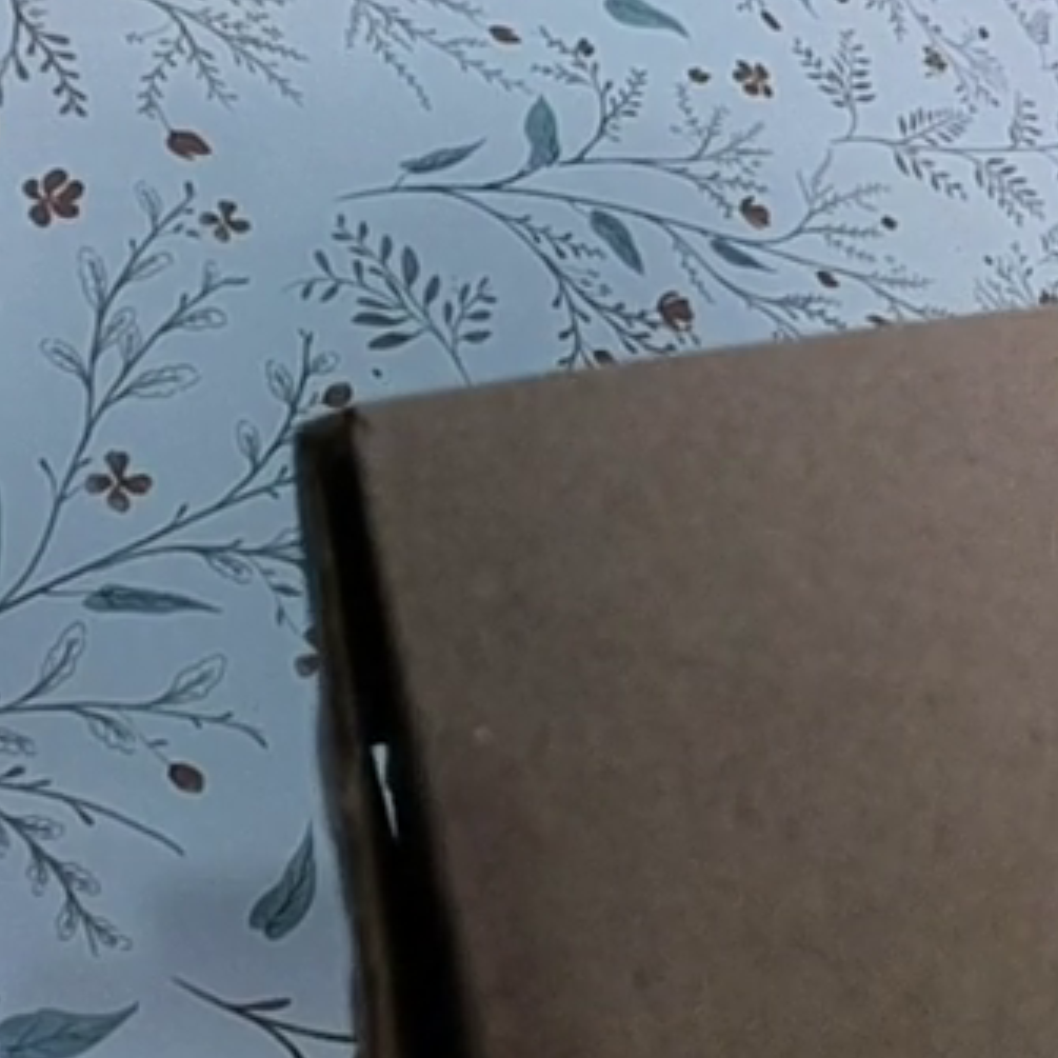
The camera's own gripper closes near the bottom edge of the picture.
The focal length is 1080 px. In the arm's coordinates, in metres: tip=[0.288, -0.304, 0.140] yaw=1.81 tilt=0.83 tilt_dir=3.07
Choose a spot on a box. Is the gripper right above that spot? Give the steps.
Box: at (914, 838)
Where the gripper would land: (462, 1050)
Offset right in the image ≈ 0.003 m
Offset up in the image ≈ 0.019 m
Image right, in the arm's axes = (cos(yaw), sin(yaw)) = (cos(1.81), sin(1.81)) = (-0.237, 0.972)
Image up, in the arm's axes = (-sin(yaw), cos(yaw)) = (-0.972, -0.237)
Move = offset right × image right + offset up × image up = 0.003 × (-0.237, 0.972) + 0.019 × (-0.972, -0.237) = (-0.019, -0.002) m
Goal = tip + move = (0.288, -0.304) + (-0.019, -0.002) = (0.269, -0.306) m
Distance to move = √((-0.019)² + (-0.002)²) = 0.019 m
Lined up (within 0.02 m)? 0.019 < 0.02, so yes
